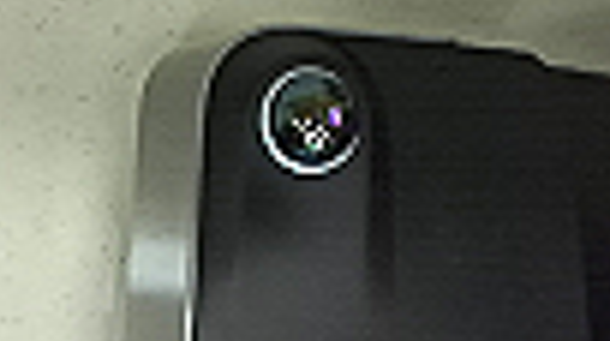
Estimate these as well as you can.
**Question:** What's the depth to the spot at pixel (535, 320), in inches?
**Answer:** Approx. 11.9 in.

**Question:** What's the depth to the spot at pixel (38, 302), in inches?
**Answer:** Approx. 19.6 in.

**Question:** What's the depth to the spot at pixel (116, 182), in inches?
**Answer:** Approx. 20.4 in.

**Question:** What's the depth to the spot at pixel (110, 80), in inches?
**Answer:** Approx. 20.4 in.

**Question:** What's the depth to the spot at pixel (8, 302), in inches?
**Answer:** Approx. 19.3 in.

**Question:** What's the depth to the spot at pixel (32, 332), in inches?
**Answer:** Approx. 19.5 in.

